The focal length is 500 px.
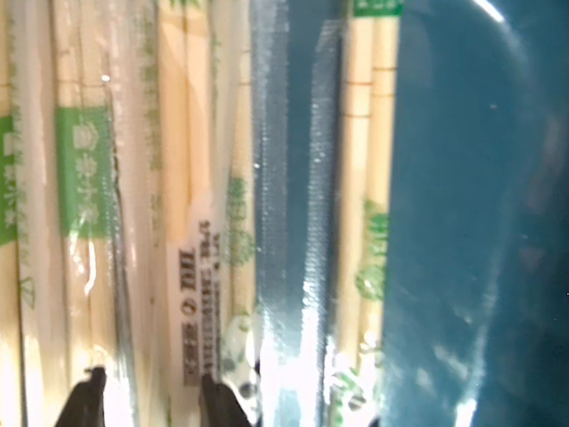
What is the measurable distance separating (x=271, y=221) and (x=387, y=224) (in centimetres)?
2.9

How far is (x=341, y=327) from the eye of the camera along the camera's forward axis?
12.2 cm

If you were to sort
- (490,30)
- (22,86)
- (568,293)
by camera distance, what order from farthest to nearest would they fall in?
(568,293) > (490,30) > (22,86)

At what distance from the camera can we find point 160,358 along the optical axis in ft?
0.33

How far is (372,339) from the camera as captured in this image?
12.2cm

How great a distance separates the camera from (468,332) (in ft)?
0.43

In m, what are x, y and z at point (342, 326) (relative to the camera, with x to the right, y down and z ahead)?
(0.011, 0.022, 0.121)

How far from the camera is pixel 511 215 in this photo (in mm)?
123

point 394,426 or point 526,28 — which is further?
point 394,426

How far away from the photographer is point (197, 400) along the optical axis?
0.10 metres

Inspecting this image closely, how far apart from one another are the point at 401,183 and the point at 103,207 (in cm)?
6.3

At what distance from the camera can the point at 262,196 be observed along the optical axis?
0.331 ft

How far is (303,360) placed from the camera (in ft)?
0.41

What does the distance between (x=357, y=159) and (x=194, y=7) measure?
0.137ft

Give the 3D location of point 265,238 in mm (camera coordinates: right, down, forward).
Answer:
(-5, 4, 104)

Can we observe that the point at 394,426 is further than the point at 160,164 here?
Yes

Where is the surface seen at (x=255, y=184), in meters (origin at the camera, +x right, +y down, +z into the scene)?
(-0.006, -0.005, 0.099)

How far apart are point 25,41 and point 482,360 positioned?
118 mm

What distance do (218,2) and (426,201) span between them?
0.200 feet

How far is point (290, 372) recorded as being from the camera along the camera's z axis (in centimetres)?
12.5

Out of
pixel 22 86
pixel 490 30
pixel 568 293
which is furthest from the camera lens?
pixel 568 293

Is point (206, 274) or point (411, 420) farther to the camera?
point (411, 420)
